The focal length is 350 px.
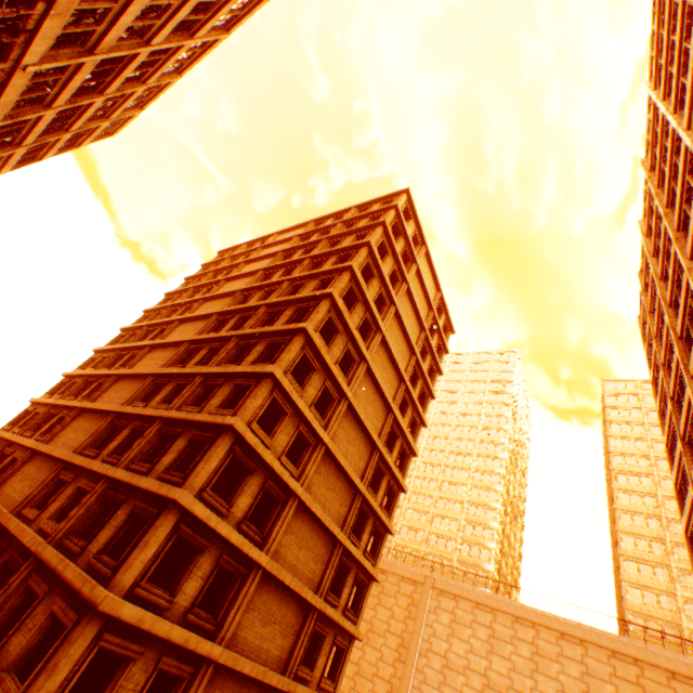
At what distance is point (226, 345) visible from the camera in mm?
19641

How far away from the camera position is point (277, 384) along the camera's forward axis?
15.8 metres

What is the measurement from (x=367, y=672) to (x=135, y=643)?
39290 millimetres

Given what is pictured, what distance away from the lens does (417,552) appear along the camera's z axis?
53.9 meters

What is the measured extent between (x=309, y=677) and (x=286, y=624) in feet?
11.2

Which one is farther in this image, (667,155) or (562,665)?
(562,665)

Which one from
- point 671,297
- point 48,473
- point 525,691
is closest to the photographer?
point 48,473

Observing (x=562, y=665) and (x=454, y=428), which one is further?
(x=454, y=428)

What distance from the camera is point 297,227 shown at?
117 feet

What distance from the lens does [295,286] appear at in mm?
23312

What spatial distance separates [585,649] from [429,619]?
1485cm

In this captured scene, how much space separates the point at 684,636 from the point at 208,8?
6582cm

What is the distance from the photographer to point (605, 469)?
60594 mm

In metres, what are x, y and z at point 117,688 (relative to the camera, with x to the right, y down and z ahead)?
(-6.60, 9.85, 9.99)

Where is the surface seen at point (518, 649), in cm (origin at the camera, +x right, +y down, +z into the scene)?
(1704, 3005, 3441)

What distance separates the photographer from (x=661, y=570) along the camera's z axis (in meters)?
41.2

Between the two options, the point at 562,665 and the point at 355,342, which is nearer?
the point at 355,342

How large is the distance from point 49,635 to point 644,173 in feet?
145

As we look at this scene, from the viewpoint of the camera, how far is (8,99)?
13.9 meters

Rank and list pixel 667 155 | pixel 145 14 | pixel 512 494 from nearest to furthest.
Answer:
pixel 145 14 < pixel 667 155 < pixel 512 494

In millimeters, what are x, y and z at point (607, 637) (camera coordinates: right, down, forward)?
(24433, 27165, 32375)

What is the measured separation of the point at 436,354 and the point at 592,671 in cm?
3184

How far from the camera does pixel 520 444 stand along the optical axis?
242ft
